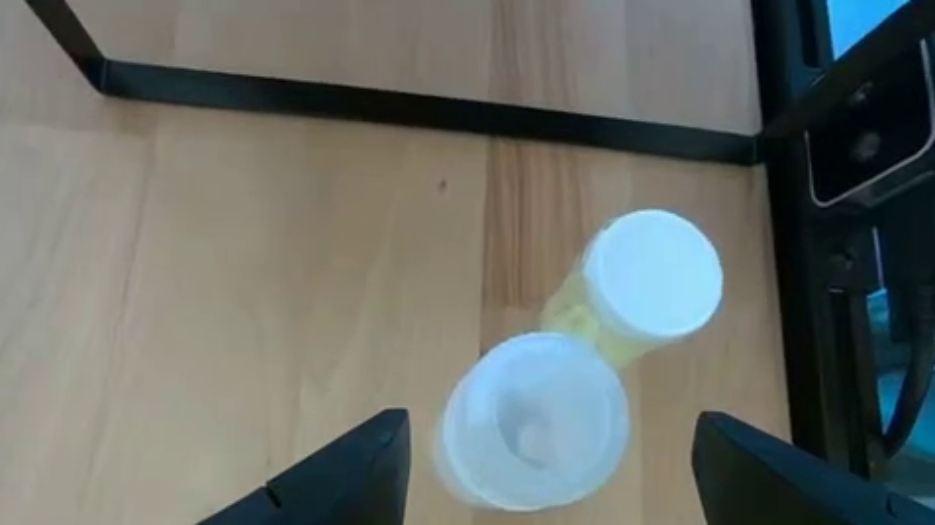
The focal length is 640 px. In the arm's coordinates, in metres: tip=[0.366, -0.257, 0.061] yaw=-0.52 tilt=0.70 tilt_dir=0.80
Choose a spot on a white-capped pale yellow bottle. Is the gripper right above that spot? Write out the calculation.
White-capped pale yellow bottle: at (647, 285)
Going straight down, the gripper lands at: (541, 455)
Offset right in the picture ≈ 0.021 m
Offset up in the picture ≈ 0.033 m
Picture right, in the arm's axes = (cos(yaw), sin(yaw)) = (cos(-0.52), sin(-0.52)) = (0.868, -0.497)
Picture up, in the arm's axes = (-sin(yaw), cos(yaw)) = (0.497, 0.868)
Move = offset right × picture right + offset up × picture up = 0.021 × (0.868, -0.497) + 0.033 × (0.497, 0.868) = (0.035, 0.018) m
Target = tip + move = (0.366, -0.257) + (0.035, 0.018) = (0.401, -0.239) m
Distance to move = √(0.035² + 0.018²) = 0.039 m
Lined up (within 0.02 m)? 0.039 ≥ 0.02, so no
